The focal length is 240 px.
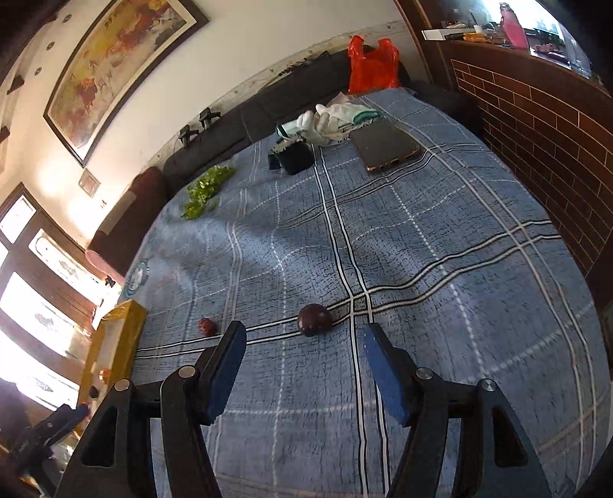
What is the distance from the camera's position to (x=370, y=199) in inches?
10.35

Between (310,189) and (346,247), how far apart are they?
0.136 metres

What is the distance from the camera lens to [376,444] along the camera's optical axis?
0.111 meters

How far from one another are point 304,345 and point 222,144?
61.50 inches

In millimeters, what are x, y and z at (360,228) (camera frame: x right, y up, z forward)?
(59, 37, 237)

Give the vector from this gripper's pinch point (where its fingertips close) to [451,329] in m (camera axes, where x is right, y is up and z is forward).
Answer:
(0.100, -0.008, 0.005)

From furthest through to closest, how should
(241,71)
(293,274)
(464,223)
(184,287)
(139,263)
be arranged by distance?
(241,71), (139,263), (184,287), (293,274), (464,223)

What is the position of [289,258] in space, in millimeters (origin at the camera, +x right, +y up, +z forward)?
(-15, 6, 250)

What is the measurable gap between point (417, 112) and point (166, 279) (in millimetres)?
570

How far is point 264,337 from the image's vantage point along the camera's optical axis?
0.225 m

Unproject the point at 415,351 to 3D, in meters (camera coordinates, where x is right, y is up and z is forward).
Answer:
(0.078, -0.060, 0.142)

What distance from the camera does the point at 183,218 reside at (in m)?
0.571

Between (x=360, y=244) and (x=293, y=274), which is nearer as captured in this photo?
(x=360, y=244)

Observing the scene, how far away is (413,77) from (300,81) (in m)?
0.723

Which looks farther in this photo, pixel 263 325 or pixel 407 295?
pixel 263 325

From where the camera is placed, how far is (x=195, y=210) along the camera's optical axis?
0.539 metres

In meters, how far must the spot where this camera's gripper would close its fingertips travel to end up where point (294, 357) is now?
0.080

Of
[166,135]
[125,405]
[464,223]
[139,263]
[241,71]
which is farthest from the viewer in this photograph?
[166,135]

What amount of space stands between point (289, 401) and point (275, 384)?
0.91 inches

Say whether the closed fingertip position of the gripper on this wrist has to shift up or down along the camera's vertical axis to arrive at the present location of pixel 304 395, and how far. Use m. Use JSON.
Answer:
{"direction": "down", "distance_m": 0.068}

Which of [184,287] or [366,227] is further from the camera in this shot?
[184,287]

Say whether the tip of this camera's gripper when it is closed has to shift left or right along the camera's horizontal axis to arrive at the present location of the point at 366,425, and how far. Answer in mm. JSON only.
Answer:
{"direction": "right", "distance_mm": 40}

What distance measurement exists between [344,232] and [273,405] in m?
0.186

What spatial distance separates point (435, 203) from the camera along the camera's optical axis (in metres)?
0.199

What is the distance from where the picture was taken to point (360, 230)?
0.236 metres

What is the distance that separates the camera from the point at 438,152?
0.743 ft

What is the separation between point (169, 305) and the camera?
1.178 feet
